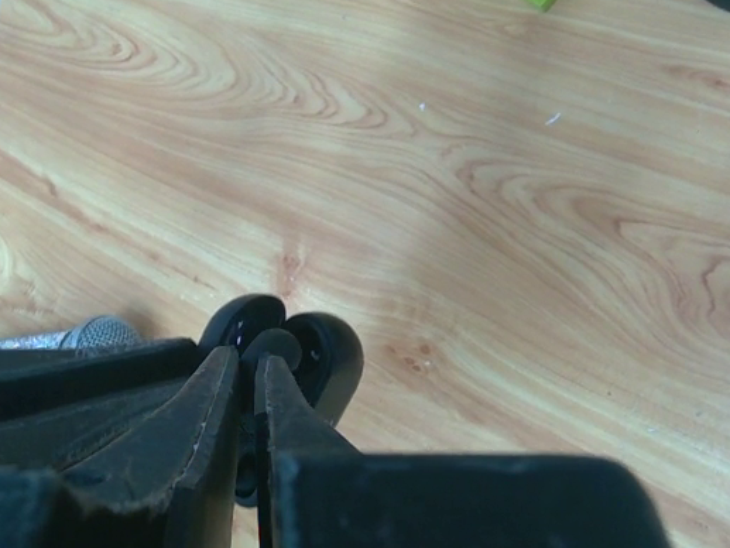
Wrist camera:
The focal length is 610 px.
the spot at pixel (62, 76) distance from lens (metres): 0.42
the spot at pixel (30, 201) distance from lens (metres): 0.44
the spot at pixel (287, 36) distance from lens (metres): 0.35
